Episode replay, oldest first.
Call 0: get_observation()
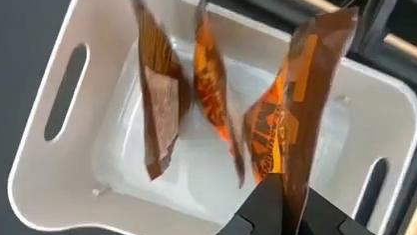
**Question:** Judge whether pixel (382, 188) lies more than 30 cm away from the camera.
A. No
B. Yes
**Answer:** A.

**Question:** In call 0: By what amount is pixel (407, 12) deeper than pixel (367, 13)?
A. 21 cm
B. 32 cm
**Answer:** B.

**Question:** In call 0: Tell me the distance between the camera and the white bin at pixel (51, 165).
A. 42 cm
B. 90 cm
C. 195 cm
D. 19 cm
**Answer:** D.

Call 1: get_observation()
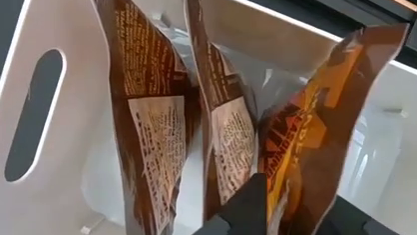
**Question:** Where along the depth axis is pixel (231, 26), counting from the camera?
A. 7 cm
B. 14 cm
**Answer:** B.

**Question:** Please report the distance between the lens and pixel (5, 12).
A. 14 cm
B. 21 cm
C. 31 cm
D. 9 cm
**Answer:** B.

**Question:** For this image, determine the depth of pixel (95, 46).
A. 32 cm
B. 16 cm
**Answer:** B.

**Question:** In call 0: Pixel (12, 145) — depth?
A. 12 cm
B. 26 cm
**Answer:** B.

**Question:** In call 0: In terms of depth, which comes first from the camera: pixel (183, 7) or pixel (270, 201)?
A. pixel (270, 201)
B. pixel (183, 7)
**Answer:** A.

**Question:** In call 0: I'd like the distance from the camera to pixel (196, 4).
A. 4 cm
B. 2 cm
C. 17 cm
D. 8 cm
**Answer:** C.

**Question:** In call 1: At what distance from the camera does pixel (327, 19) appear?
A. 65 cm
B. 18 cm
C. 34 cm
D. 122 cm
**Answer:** B.

